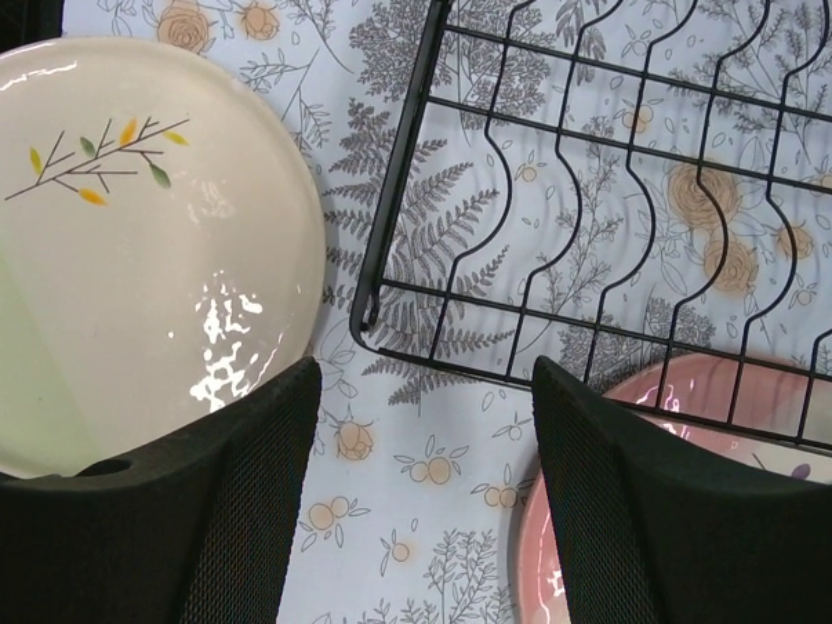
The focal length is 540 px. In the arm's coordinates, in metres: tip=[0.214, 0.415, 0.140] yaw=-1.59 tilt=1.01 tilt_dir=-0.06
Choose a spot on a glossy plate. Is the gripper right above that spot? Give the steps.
Glossy plate: pixel (700, 381)
Spot straight below the gripper: (412, 370)
Gap right in the picture ≈ 0.142 m
Gap up in the picture ≈ -0.005 m
Picture right, in the arm's axes = (cos(yaw), sin(yaw)) = (cos(-1.59), sin(-1.59)) = (-0.019, -1.000)
Picture up, in the arm's axes = (-sin(yaw), cos(yaw)) = (1.000, -0.019)
Move = gap right * picture right + gap up * picture up = 0.142 * (-0.019, -1.000) + (-0.005) * (1.000, -0.019) = (-0.008, -0.142) m
Target = tip + move = (0.214, 0.415) + (-0.008, -0.142) = (0.206, 0.273) m
Length of the move = sqrt((-0.008)^2 + (-0.142)^2) = 0.142 m
Lined up (within 0.02 m)? 0.142 >= 0.02, so no
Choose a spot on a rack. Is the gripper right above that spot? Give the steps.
Rack: pixel (654, 196)
Spot straight below the gripper: (412, 370)
Gap right in the picture ≈ 0.126 m
Gap up in the picture ≈ 0.090 m
Picture right, in the arm's axes = (cos(yaw), sin(yaw)) = (cos(-1.59), sin(-1.59)) = (-0.019, -1.000)
Picture up, in the arm's axes = (-sin(yaw), cos(yaw)) = (1.000, -0.019)
Move = gap right * picture right + gap up * picture up = 0.126 * (-0.019, -1.000) + 0.090 * (1.000, -0.019) = (0.088, -0.128) m
Target = tip + move = (0.214, 0.415) + (0.088, -0.128) = (0.302, 0.287) m
Length of the move = sqrt(0.088^2 + (-0.128)^2) = 0.155 m
Lined up (within 0.02 m)? 0.155 >= 0.02, so no
